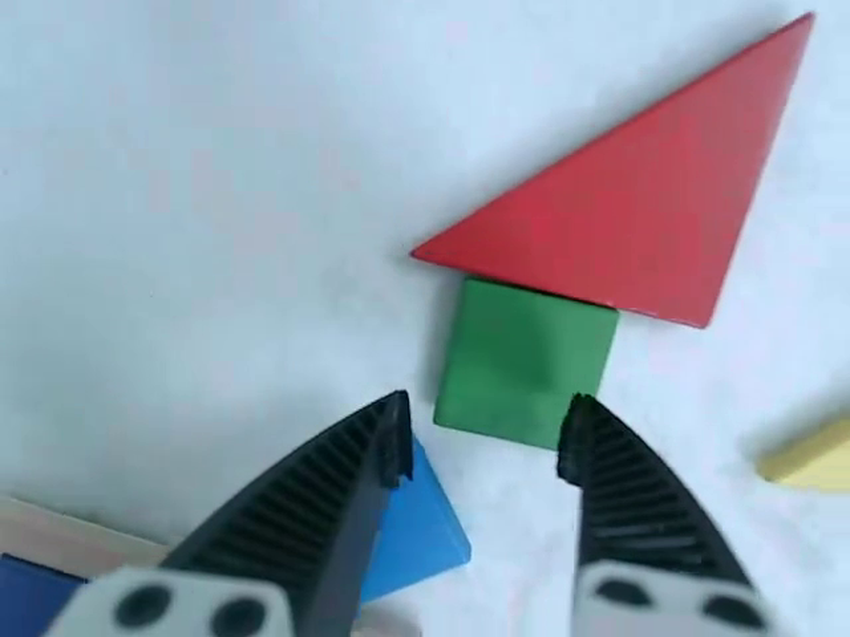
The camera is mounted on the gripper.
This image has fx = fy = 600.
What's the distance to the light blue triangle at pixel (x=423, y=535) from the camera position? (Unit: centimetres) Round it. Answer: Somewhere near 16 cm.
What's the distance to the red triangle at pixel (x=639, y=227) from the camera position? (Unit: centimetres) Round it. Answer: Somewhere near 14 cm.
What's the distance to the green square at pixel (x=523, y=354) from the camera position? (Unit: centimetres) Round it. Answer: Somewhere near 15 cm.
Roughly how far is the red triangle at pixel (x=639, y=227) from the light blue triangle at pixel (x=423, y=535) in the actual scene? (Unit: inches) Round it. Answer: That's roughly 4 in.
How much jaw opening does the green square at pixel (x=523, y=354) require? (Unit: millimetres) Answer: Somewhere near 38 mm.
